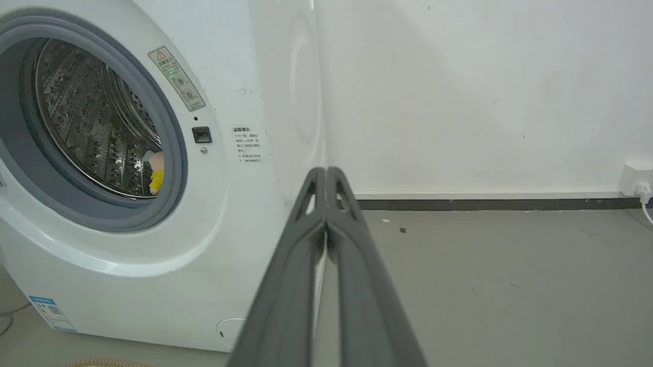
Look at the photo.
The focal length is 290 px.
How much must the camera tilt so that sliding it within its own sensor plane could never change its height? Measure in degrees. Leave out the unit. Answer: 59
